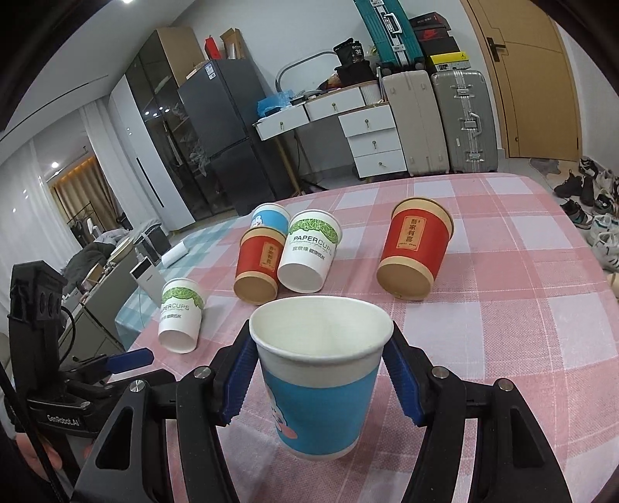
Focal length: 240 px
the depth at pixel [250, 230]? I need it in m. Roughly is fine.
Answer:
0.3
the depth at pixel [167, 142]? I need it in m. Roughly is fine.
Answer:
1.9
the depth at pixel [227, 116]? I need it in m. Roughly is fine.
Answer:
1.5
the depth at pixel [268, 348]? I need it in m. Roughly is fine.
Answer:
0.1
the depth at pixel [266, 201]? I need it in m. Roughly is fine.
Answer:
2.0
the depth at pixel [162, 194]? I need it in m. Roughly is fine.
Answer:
2.4
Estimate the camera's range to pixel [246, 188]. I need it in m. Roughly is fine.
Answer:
1.9
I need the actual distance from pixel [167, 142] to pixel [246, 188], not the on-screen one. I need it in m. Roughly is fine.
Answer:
1.2
